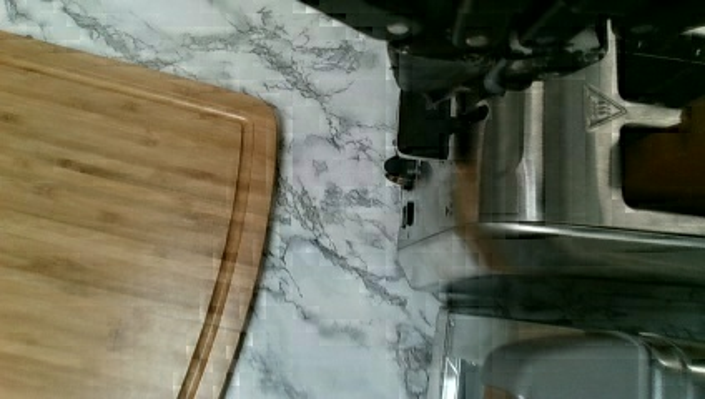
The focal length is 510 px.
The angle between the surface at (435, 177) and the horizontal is 88°.
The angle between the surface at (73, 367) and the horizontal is 1°.
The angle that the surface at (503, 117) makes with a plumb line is 47°.
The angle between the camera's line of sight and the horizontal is 78°.
